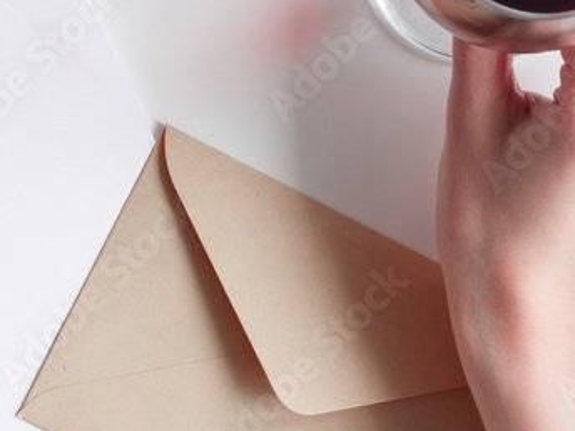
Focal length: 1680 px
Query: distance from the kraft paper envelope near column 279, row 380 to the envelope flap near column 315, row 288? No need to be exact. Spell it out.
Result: three centimetres
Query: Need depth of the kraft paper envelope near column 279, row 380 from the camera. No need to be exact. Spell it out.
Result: fifty-six centimetres
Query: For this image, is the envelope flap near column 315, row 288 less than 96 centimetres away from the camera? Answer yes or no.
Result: yes
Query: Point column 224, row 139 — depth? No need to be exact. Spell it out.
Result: fifty-seven centimetres
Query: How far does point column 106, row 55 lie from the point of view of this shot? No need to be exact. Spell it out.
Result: fifty-seven centimetres
